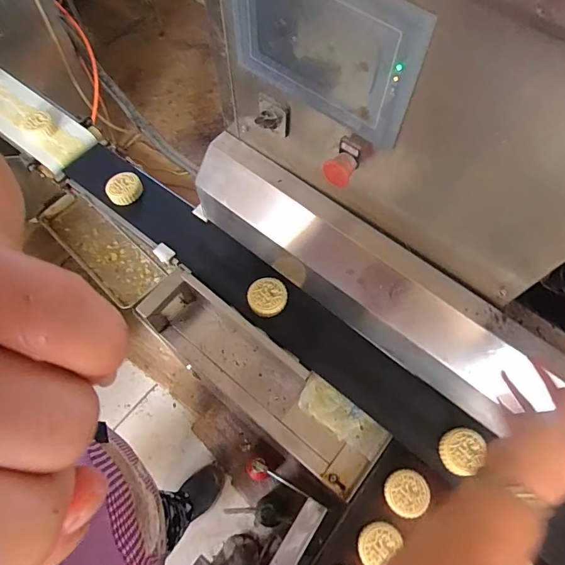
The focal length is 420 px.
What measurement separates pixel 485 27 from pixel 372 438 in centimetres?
66.8

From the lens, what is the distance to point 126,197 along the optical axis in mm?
883

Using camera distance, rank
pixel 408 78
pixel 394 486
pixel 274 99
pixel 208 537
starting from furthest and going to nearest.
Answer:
pixel 208 537
pixel 394 486
pixel 274 99
pixel 408 78

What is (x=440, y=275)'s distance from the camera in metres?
0.566

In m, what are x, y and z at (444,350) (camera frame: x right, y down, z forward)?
(0.220, 0.093, 0.568)

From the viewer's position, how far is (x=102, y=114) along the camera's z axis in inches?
57.18

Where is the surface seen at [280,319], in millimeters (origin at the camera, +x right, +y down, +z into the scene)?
(-4, 70, 780)

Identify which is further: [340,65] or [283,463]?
[283,463]

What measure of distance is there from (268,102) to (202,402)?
1092 mm

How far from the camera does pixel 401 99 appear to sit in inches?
16.17

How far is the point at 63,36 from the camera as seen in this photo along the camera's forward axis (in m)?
1.326

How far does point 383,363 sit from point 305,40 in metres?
0.515

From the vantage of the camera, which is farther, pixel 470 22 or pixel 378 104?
pixel 378 104

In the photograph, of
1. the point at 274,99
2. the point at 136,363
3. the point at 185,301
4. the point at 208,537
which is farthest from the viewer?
the point at 136,363

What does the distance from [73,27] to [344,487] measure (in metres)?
1.511

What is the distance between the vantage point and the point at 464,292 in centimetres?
55.6

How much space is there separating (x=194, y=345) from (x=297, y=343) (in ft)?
0.737

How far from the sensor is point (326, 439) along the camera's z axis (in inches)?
30.46

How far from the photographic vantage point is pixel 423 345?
1.908 feet

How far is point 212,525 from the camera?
1257 mm

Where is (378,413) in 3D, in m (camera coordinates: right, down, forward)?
(0.168, 0.229, 0.733)

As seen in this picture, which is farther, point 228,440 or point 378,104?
point 228,440

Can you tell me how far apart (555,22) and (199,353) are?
0.744m
